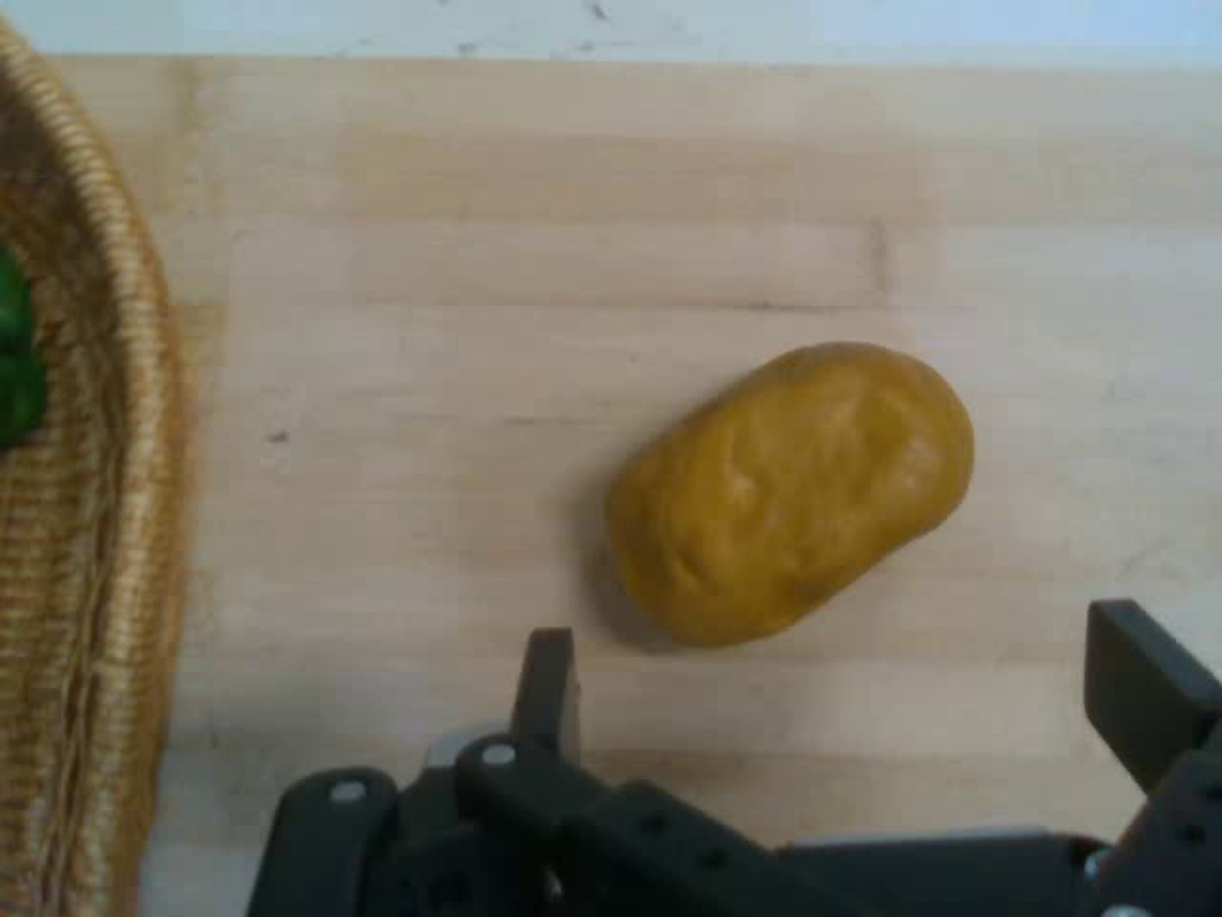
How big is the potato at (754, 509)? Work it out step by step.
True size ≈ 9.0 cm
Edges: (627, 597), (943, 379)
Size in the image = √((943 − 627)² + (597 − 379)²) = 384 px
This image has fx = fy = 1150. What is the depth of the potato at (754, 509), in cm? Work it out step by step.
Distance = focal length × true size / size in the image = 1150 × 9.0 / 384 = 27.0 cm
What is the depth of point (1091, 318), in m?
0.309
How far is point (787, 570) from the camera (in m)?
0.257
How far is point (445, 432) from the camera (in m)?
0.304
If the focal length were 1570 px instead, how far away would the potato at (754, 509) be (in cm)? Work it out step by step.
Distance = focal length × true size / size in the image = 1570 × 9.0 / 384 = 36.8 cm
